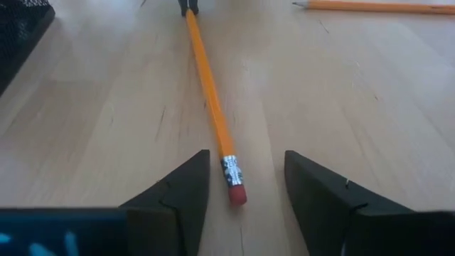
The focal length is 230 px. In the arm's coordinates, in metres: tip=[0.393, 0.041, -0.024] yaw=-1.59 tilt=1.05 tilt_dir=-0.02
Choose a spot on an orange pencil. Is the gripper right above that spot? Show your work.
Orange pencil: pixel (232, 173)
Where the gripper would land: (247, 172)
Gap right in the picture ≈ -0.008 m
Gap up in the picture ≈ -0.005 m
Picture right, in the arm's axes = (cos(yaw), sin(yaw)) = (cos(-1.59), sin(-1.59)) = (-0.019, -1.000)
Picture up, in the arm's axes = (-sin(yaw), cos(yaw)) = (1.000, -0.019)
Move = gap right × picture right + gap up × picture up = -0.008 × (-0.019, -1.000) + (-0.005) × (1.000, -0.019) = (-0.005, 0.008) m
Target = tip + move = (0.393, 0.041) + (-0.005, 0.008) = (0.388, 0.049) m
Distance to move = √((-0.005)² + 0.008²) = 0.009 m
Lined up (within 0.02 m)? 0.009 < 0.02, so yes
